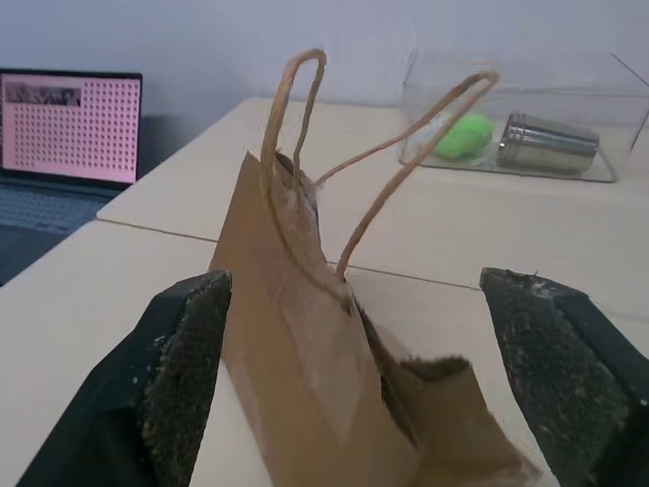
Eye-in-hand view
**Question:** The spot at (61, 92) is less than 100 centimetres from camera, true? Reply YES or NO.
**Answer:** YES

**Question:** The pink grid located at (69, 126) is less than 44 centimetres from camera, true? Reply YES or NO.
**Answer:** NO

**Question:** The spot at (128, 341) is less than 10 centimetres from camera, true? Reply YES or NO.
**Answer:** YES

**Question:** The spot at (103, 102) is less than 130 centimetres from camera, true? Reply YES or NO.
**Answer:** YES

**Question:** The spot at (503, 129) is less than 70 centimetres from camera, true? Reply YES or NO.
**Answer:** YES

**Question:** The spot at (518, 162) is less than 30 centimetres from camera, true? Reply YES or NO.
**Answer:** NO

